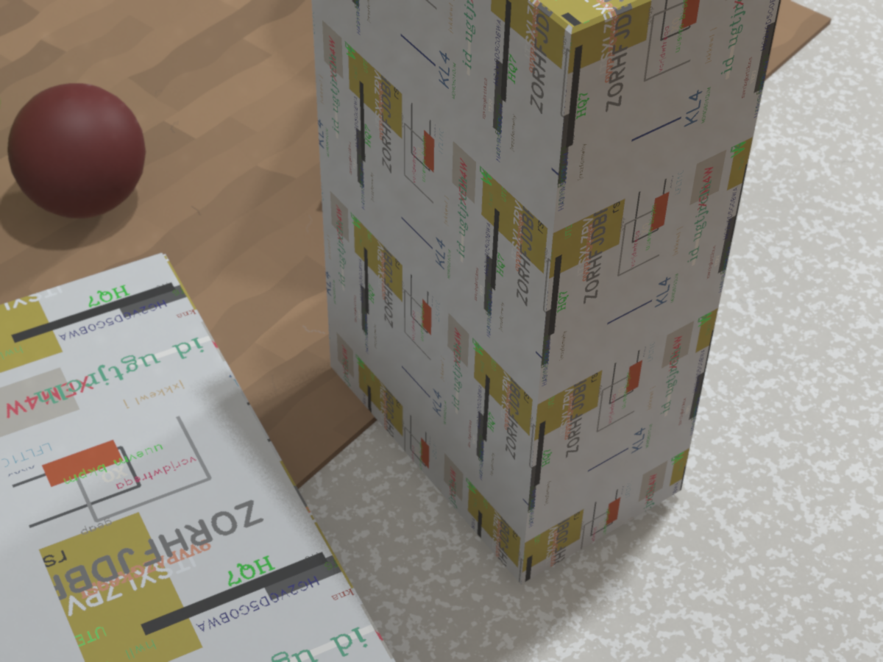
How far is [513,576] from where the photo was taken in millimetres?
434

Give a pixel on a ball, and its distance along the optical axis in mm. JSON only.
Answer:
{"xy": [76, 150], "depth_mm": 500}

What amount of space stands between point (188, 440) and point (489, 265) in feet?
0.394

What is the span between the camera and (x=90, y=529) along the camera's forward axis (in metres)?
0.422

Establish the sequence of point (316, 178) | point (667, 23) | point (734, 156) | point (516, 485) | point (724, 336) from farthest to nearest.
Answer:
1. point (316, 178)
2. point (724, 336)
3. point (516, 485)
4. point (734, 156)
5. point (667, 23)

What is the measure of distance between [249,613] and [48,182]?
17.2cm

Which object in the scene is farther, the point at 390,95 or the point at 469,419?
the point at 469,419

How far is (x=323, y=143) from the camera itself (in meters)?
0.420

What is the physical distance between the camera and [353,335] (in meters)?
0.459

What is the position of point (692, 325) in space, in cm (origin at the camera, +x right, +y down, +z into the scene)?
(6.3, -0.1, 39.9)

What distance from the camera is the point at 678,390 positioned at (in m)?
0.417

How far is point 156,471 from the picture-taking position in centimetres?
43.6

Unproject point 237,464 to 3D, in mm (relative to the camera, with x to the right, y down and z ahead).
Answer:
(-56, 37, 438)

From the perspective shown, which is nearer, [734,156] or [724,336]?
[734,156]

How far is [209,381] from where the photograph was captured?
45.9 cm

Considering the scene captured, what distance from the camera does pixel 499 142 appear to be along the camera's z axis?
0.341 meters

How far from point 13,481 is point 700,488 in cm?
19.4

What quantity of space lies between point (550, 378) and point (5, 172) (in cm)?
25.5
